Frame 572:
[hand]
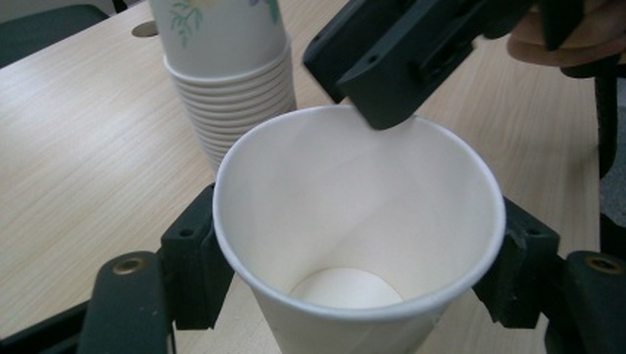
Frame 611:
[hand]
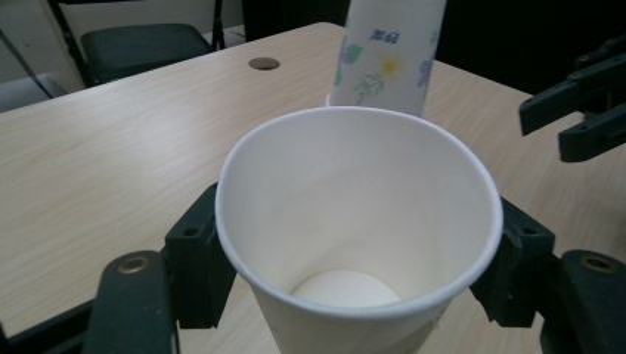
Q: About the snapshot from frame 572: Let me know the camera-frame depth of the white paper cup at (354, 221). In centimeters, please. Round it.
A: Approximately 11 centimeters.
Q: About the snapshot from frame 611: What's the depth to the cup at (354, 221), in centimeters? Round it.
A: It's roughly 11 centimeters from the lens.
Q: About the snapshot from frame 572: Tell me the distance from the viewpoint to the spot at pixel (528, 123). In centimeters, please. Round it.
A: The camera is 28 centimeters from the spot at pixel (528, 123).
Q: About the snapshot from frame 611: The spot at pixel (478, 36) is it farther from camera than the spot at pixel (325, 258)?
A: yes
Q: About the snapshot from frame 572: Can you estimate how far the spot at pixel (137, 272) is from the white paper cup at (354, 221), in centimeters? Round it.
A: Close to 7 centimeters.
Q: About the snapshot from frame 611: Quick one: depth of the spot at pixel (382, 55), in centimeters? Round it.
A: I'd estimate 18 centimeters.
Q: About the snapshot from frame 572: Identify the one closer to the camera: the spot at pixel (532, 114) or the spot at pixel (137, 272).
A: Looks like the spot at pixel (137, 272).
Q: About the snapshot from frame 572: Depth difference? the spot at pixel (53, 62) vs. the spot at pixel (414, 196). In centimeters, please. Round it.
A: Something like 29 centimeters.
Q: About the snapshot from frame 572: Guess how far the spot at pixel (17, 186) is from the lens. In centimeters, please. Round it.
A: That's 26 centimeters.
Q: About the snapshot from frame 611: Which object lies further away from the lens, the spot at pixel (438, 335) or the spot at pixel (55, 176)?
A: The spot at pixel (55, 176) is deeper.
